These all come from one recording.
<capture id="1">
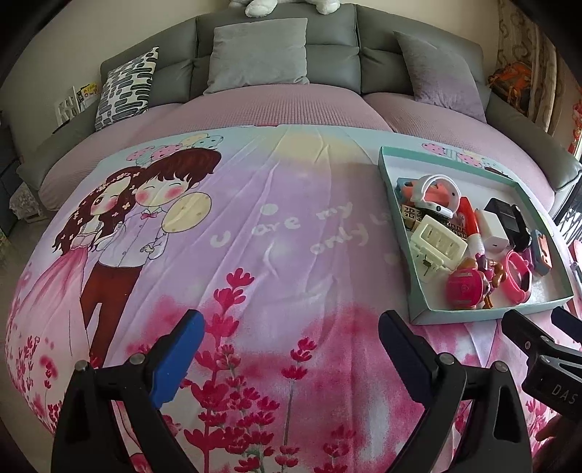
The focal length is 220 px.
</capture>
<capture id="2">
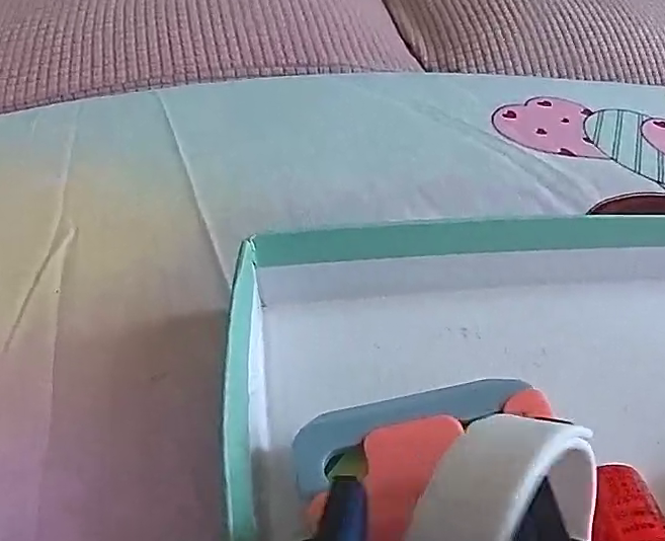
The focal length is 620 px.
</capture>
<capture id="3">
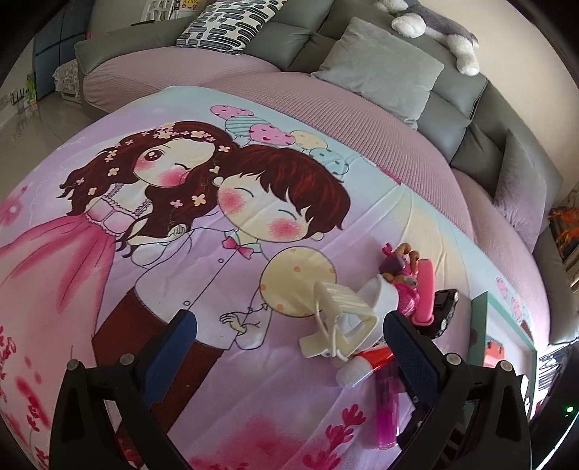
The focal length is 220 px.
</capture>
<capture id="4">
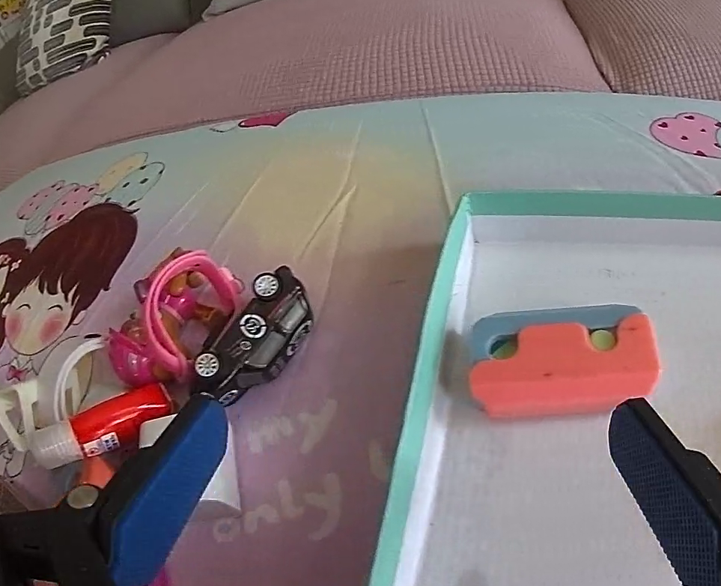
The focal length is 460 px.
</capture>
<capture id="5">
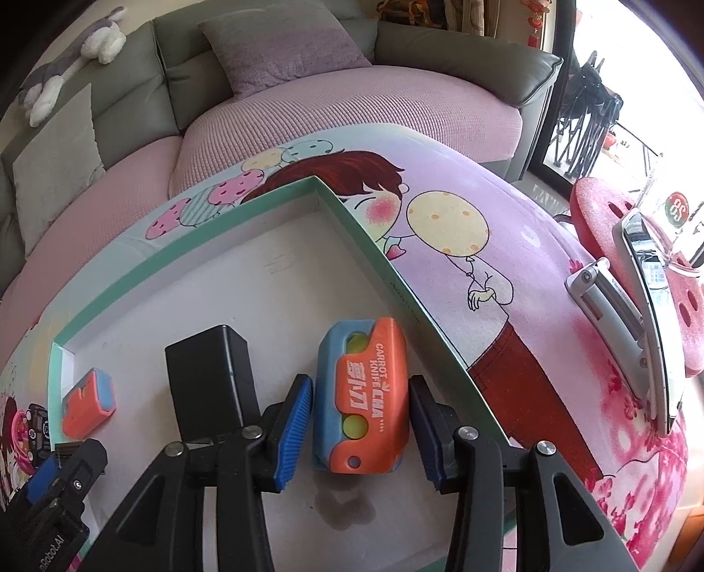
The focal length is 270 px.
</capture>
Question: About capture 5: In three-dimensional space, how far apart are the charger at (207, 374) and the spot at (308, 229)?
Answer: 0.120 metres.

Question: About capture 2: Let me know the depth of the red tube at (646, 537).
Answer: 0.124 metres.

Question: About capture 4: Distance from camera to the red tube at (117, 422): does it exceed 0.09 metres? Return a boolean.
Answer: True

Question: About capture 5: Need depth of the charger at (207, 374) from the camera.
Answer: 0.109 metres.

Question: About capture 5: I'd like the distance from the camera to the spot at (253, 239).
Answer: 0.184 metres.

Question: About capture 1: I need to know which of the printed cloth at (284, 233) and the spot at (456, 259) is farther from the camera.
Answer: The printed cloth at (284, 233).

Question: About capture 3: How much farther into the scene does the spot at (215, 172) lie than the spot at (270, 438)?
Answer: 0.097 metres.

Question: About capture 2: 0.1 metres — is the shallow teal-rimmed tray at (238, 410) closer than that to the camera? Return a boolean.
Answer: False

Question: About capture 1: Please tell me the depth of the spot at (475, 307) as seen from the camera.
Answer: 0.136 metres.

